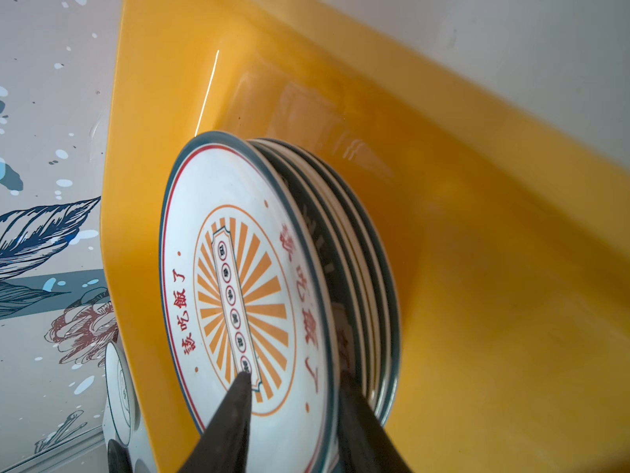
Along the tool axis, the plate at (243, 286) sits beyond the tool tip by 49 mm.
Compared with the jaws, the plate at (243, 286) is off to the left.
